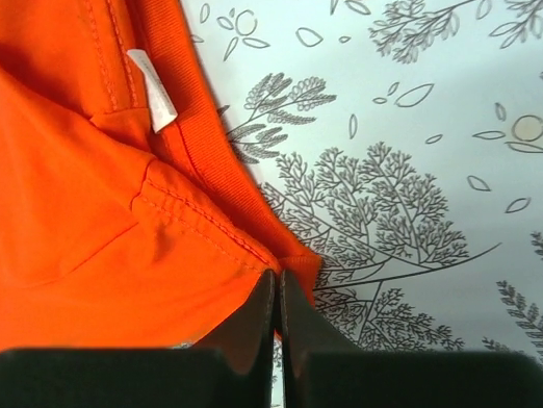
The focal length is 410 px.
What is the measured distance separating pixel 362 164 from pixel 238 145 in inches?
1.89

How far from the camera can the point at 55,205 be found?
19.0cm

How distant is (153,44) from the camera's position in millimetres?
156

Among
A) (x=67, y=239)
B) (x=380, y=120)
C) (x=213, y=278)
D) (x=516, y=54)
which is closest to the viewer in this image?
(x=516, y=54)

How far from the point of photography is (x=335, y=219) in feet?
0.469

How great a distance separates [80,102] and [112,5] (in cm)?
4.2

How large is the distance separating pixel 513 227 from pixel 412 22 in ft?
0.215

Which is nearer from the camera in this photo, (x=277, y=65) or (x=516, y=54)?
(x=516, y=54)

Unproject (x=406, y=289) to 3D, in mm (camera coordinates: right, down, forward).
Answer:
(46, 29, 137)

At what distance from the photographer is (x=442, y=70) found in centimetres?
11.5

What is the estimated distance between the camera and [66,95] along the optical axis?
0.176 meters

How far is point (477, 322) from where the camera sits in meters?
0.128

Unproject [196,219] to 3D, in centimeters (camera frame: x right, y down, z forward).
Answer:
(-2.8, 0.6, 15.5)

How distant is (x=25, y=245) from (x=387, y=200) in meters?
0.179

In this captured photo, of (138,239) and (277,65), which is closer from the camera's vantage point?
(277,65)

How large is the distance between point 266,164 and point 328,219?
0.030 meters

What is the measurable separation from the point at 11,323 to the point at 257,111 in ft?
0.692

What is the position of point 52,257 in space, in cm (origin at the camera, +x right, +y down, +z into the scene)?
(-10.7, 2.6, 20.0)

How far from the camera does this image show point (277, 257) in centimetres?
15.4

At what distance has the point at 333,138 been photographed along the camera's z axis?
0.136 m

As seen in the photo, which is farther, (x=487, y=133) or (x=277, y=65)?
(x=277, y=65)

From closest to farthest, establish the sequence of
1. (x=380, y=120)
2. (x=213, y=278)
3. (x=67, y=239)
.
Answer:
(x=380, y=120) → (x=213, y=278) → (x=67, y=239)

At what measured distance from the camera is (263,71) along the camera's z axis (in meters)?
0.142
